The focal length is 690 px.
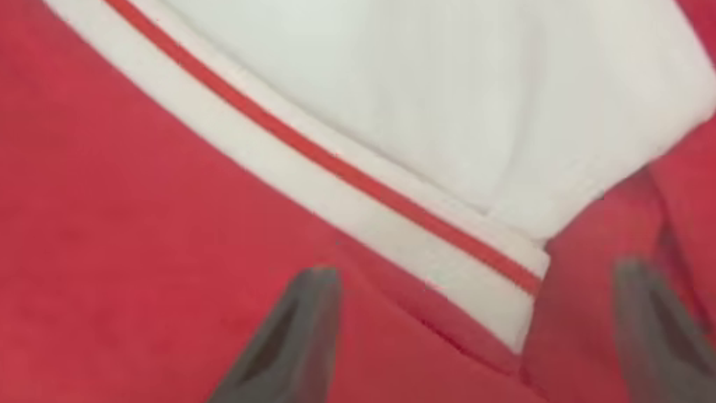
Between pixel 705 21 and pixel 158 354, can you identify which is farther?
pixel 158 354

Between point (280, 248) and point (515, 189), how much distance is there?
51 millimetres

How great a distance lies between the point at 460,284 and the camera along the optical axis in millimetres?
136

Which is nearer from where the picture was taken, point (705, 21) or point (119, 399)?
point (705, 21)

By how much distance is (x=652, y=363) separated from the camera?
0.256 feet

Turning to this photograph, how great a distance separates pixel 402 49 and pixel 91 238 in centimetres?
7.8

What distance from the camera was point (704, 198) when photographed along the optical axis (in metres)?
0.118

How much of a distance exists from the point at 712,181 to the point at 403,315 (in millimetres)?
64

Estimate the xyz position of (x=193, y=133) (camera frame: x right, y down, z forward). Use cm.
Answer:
(-3.4, -1.4, 16.0)

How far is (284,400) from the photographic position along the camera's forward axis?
8.2 cm

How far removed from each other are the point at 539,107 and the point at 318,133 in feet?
0.157

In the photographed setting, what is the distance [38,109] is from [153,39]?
3.1 centimetres

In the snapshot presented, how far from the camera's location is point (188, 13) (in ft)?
0.556

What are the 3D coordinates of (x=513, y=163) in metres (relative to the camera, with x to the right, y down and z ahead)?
(0.030, -0.008, 0.131)

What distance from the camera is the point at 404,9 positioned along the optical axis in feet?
0.483

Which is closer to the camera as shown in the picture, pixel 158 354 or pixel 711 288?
pixel 711 288

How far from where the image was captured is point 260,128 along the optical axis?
0.509 ft

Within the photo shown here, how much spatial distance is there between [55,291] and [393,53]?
87 millimetres

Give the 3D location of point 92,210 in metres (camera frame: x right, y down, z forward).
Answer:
(-0.056, 0.002, 0.164)

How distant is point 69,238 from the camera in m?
0.163

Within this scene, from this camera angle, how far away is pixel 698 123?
118 mm
